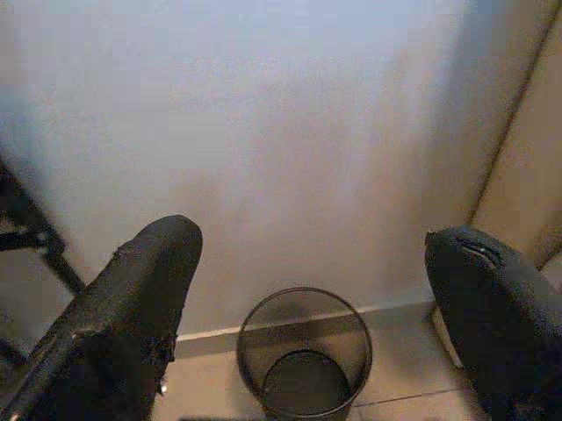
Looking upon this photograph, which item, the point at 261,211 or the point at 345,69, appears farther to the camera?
the point at 261,211

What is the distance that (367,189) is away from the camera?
0.579 metres

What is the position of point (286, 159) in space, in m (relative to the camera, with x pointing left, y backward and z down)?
(-0.005, -0.524, -0.074)

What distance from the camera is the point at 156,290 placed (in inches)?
2.83

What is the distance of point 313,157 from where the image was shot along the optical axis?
0.526 m

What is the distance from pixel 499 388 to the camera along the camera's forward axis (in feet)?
0.230

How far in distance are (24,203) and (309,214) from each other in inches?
16.08

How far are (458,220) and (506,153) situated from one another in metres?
0.148

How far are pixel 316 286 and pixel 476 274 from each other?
2.301 ft

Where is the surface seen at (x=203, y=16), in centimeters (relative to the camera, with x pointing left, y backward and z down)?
(8.7, -38.6, -21.1)

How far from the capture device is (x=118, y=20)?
1.251ft

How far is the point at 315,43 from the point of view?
1.366ft

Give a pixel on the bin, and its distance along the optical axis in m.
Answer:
[305,364], 0.857 m

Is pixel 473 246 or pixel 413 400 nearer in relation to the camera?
pixel 473 246

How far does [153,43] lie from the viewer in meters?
0.400

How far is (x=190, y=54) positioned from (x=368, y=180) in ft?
1.032

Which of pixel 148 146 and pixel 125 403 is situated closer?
pixel 125 403

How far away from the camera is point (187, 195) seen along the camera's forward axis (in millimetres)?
550
